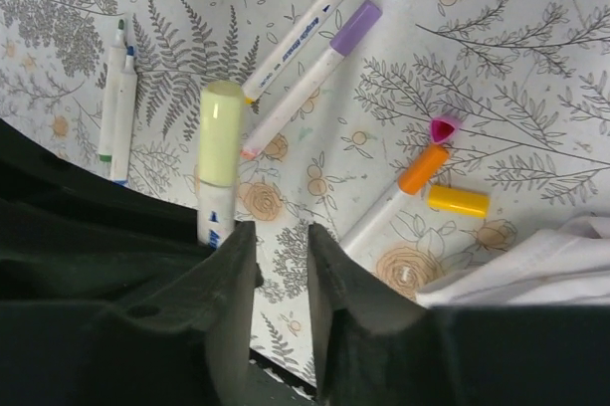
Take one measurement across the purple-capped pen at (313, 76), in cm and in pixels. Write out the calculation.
True span ≈ 12.0 cm
Opposite edges: (245, 157), (375, 5)
Apparent span = sqrt((375 - 245)^2 + (157 - 5)^2) = 200 px
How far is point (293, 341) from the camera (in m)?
0.31
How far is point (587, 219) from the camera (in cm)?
20.4
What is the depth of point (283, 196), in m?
0.29
